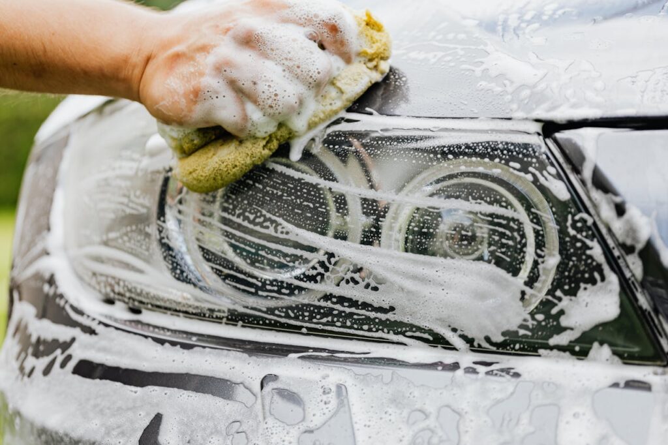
The camera's distance to the headlight housing comes out to 59.5 centimetres.
The longest side of the soapy sponge located at (x=241, y=156) is approximately 16.6 centimetres.
